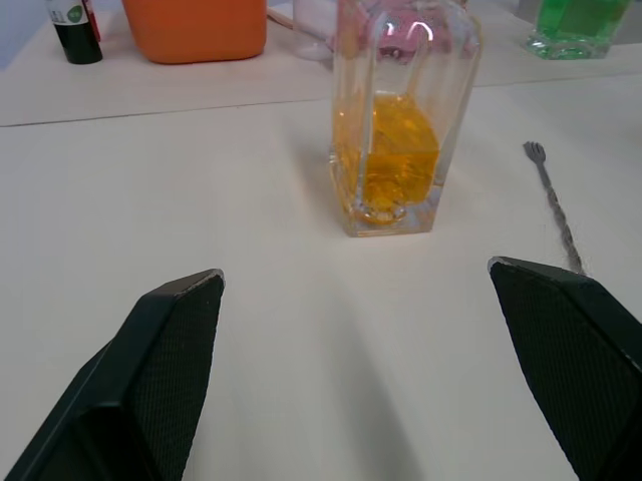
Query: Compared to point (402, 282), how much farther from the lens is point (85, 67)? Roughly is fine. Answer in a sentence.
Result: Subtracting the depth of point (402, 282) from that of point (85, 67) gives 0.24 m.
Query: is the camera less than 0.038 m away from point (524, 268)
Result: no
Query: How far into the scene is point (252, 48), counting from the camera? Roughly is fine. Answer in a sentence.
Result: From where the picture was taken, point (252, 48) is about 0.46 m away.
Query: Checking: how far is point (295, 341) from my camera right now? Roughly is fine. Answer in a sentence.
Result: Judging by eye, point (295, 341) is 0.18 m from the camera.
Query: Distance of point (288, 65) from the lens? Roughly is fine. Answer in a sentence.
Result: The distance between the lens and point (288, 65) is 0.46 m.
